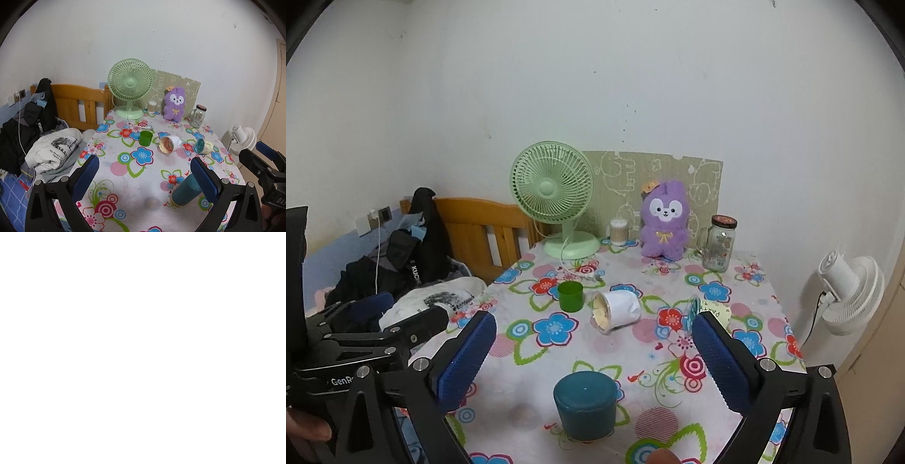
[request] The purple plush toy at pixel (174,105) — depth (meters)? Leave out the unit.
[reply] 0.65
[request] The green cup at pixel (146,138) — depth (meters)? Leave out the unit.
[reply] 0.43
[request] The white cup at pixel (168,143) — depth (meters)? Leave out the unit.
[reply] 0.45
[request] The cream cup at pixel (203,146) — depth (meters)? Leave out the unit.
[reply] 0.42
[request] The green desk fan at pixel (130,89) — depth (meters)? Leave out the unit.
[reply] 0.50
[request] The swab jar at pixel (152,107) — depth (meters)? Leave out the unit.
[reply] 0.71
